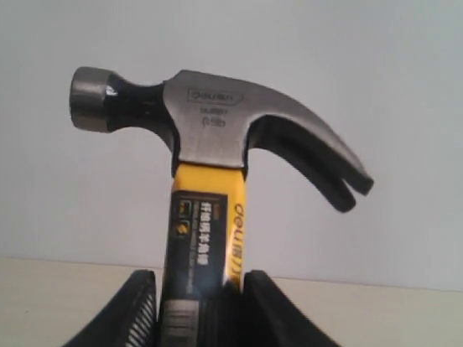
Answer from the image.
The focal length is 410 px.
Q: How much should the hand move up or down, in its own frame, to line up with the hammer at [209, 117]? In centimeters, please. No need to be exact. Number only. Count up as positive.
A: 5
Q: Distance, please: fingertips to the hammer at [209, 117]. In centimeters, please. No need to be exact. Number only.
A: 5
